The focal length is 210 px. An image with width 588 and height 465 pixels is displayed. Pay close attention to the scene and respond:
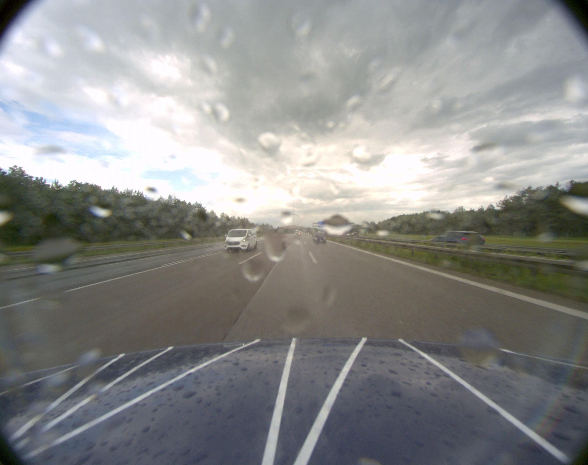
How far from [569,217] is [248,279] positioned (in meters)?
61.6

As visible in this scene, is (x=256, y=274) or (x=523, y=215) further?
(x=523, y=215)

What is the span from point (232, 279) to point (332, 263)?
200 inches

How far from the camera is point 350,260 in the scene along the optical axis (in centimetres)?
1127

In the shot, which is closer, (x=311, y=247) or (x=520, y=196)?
(x=311, y=247)

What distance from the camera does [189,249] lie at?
73.7ft

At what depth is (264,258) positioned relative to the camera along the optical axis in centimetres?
1311

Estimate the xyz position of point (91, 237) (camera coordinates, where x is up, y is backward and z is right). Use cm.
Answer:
(-37, -2713, -2673)

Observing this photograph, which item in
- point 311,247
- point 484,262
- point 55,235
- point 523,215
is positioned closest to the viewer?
point 484,262

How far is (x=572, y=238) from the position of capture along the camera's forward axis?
35.9 m

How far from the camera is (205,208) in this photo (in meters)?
55.5

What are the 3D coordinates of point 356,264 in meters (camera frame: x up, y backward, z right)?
(-1.40, -9.92, 2.95)

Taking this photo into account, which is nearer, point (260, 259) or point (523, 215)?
point (260, 259)

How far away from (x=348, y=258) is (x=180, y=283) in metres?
8.63

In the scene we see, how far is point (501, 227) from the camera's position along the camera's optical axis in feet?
180

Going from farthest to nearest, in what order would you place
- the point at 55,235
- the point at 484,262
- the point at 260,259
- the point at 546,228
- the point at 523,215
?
the point at 523,215 > the point at 546,228 > the point at 55,235 > the point at 260,259 > the point at 484,262

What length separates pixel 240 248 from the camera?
16.7 m

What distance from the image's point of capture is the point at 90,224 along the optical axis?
24.9m

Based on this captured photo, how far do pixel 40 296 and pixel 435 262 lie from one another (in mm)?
14399

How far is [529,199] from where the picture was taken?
1883 inches

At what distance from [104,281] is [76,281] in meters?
1.17

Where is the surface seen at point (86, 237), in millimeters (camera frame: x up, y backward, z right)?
(-396, -27853, -28082)

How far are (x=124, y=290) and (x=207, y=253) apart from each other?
11306mm
